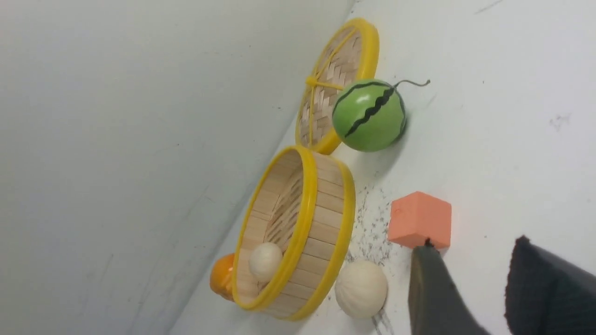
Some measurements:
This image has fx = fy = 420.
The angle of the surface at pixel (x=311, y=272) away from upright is 3 deg.
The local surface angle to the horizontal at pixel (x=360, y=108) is 47 deg.
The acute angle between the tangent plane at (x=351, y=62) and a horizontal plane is 11 deg.
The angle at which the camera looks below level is 20 deg.
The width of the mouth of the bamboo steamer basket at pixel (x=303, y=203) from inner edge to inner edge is 210 mm.
